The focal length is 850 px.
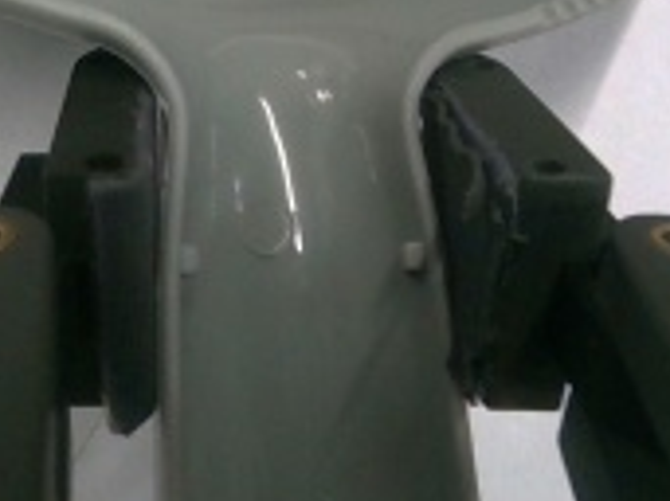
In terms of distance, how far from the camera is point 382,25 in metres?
0.111

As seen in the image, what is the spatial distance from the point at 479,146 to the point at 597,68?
74 mm

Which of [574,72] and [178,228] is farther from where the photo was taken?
[574,72]

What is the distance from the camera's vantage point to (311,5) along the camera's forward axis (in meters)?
0.118

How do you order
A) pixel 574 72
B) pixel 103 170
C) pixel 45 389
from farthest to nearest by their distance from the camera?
pixel 574 72 → pixel 103 170 → pixel 45 389

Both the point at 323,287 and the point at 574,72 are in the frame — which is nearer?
the point at 323,287

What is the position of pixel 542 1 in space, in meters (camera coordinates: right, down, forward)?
(0.025, -0.031, 0.108)

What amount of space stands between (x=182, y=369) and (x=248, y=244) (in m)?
0.015

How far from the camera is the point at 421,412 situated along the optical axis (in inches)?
3.48

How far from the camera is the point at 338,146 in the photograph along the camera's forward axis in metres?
0.096

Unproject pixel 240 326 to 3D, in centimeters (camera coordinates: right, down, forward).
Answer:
(-1.0, 0.8, 8.9)

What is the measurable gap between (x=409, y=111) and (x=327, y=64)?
1.1 cm

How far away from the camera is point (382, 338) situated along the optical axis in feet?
0.296

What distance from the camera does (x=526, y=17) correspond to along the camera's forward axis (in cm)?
10.5

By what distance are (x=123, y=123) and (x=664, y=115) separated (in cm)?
10.5

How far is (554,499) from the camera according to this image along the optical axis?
14.0 cm

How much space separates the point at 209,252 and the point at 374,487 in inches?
1.14

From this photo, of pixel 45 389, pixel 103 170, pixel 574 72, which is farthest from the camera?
pixel 574 72

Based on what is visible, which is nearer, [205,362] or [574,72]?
[205,362]

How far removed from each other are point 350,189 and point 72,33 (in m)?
0.036

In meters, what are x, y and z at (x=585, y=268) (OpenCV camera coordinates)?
(0.023, 0.001, 0.084)

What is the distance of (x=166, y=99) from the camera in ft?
0.307

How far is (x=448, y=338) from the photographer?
92mm
